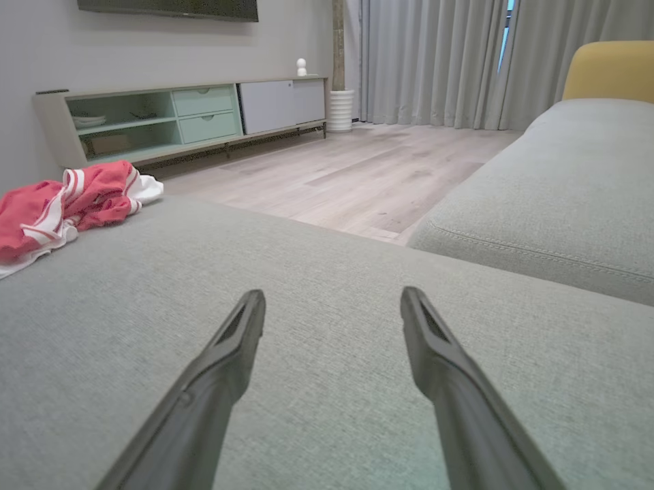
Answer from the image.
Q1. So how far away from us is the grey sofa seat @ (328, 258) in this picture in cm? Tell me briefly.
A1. Roughly 30 cm from the viewpoint.

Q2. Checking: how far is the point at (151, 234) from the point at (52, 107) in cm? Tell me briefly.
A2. approx 179 cm

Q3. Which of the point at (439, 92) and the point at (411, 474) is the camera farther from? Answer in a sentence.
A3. It would be the point at (439, 92).

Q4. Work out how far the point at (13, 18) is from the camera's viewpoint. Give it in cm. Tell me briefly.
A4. Estimated at 160 cm.

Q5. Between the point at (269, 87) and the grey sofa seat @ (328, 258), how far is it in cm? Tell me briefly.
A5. About 240 cm.

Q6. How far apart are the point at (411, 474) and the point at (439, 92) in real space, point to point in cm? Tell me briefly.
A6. 374 cm

